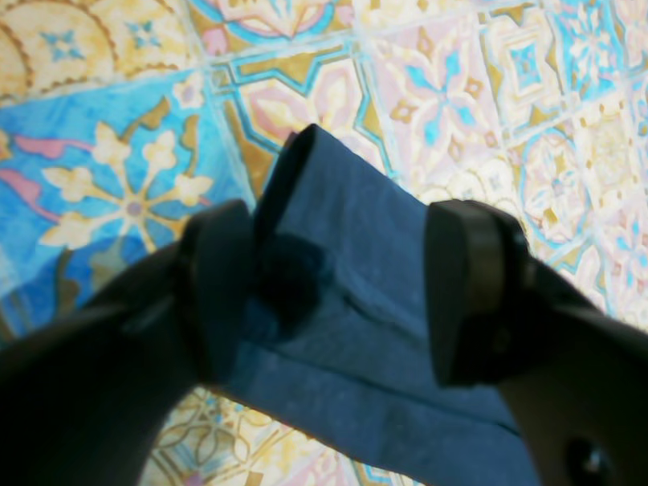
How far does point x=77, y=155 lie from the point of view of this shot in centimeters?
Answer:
16.2
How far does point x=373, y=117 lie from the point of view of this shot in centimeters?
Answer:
22.7
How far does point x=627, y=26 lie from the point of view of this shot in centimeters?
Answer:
36.5
